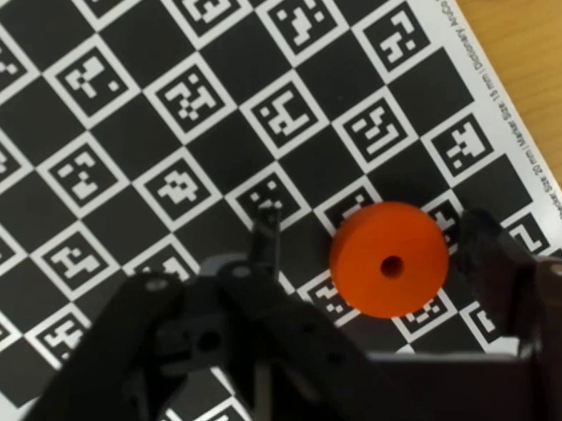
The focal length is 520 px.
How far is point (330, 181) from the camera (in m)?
0.16
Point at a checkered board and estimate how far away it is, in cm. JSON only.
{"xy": [93, 174], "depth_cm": 15.7}
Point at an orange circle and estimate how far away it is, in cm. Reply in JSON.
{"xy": [389, 260], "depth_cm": 16.5}
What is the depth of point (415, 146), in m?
0.16
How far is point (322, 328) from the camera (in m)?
0.10
